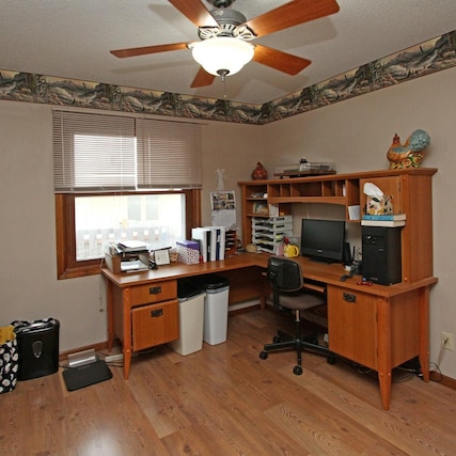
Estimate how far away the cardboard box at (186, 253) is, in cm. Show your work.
Edges: (188, 240), (188, 264)
Real size ≈ 24.1 cm
Apparent size = 264 - 240 = 24 px
Focal length ≈ 360 px
Depth = focal length × real size / apparent size = 360 × 24.1 / 24 = 361.5 cm
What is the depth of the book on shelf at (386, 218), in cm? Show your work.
Edges: (362, 217), (406, 217)
Real size ≈ 30.4 cm
Apparent size = 406 - 362 = 44 px
Depth = focal length × real size / apparent size = 360 × 30.4 / 44 = 248.7 cm
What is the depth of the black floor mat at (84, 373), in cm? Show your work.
Edges: (63, 381), (109, 367)
Real size ≈ 37.9 cm
Apparent size = √((109 - 63)² + (381 - 367)²) = 48 px
Depth = focal length × real size / apparent size = 360 × 37.9 / 48 = 284.2 cm
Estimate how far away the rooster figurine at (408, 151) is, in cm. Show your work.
Edges: (388, 148), (427, 148)
Real size ≈ 27.8 cm
Apparent size = 427 - 388 = 39 px
Depth = focal length × real size / apparent size = 360 × 27.8 / 39 = 256.6 cm
